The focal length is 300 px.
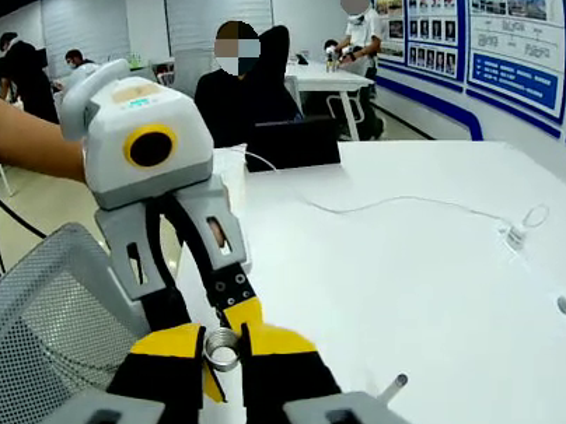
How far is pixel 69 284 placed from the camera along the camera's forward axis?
222 millimetres

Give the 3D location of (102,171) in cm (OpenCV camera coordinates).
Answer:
(-9.3, -2.0, 13.3)

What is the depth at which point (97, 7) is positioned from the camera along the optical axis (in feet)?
10.34

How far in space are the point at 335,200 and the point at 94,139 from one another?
485mm

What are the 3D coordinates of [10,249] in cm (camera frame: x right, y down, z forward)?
(-186.2, 32.7, 139.9)

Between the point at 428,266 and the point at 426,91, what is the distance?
3.31 metres

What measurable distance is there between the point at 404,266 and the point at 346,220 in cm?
13.9

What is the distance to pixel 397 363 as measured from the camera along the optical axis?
281 millimetres

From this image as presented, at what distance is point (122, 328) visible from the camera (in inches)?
10.92

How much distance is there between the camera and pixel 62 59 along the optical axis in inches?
134.39

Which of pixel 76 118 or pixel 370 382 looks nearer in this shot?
pixel 76 118

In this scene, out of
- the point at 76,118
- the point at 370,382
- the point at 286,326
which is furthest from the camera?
the point at 286,326

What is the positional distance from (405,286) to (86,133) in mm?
402

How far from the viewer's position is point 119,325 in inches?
10.80

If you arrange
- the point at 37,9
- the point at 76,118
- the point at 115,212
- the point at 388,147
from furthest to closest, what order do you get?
the point at 37,9 → the point at 388,147 → the point at 115,212 → the point at 76,118

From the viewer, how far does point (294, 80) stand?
1362 millimetres

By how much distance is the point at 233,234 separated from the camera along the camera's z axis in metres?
0.17

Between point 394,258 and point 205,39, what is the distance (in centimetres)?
461.6

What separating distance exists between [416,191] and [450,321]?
0.34 m

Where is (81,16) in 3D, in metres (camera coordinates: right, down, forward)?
(-3.101, -3.177, 3.143)

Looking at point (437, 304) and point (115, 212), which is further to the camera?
point (437, 304)

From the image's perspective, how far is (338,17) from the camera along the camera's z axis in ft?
13.14
